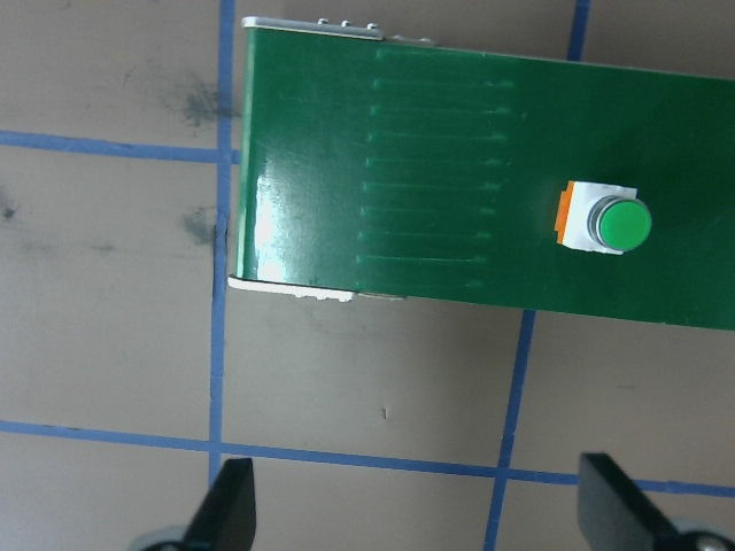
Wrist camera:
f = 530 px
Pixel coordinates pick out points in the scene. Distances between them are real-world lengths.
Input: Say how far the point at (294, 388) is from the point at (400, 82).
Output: approx. 24.9 centimetres
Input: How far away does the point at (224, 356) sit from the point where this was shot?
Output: approx. 42.3 centimetres
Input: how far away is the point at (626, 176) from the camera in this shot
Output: approx. 32.0 centimetres
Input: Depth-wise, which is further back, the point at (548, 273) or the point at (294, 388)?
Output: the point at (294, 388)
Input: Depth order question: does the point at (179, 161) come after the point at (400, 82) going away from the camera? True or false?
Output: true
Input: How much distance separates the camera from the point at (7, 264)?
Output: approx. 41.1 centimetres
